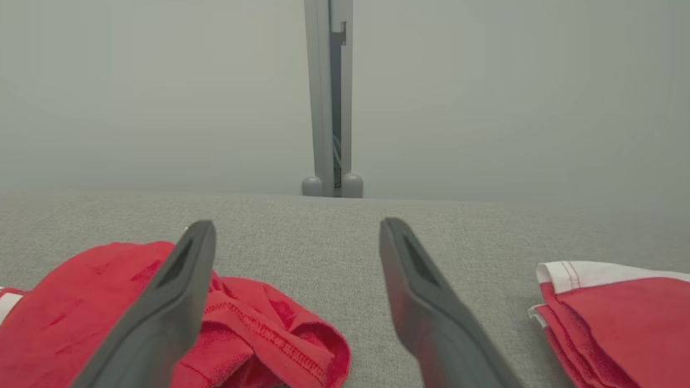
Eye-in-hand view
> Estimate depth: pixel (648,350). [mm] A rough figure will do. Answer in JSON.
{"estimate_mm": 227}
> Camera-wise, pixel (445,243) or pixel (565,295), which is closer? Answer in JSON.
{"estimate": "pixel (565,295)"}
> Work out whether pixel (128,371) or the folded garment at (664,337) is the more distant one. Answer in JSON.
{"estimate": "folded garment at (664,337)"}
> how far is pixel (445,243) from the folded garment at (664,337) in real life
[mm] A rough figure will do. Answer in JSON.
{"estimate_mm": 167}
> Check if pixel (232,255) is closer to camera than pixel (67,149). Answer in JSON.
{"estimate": true}
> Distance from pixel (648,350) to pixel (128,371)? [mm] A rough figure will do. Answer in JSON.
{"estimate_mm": 258}
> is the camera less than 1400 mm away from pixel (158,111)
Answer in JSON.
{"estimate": true}
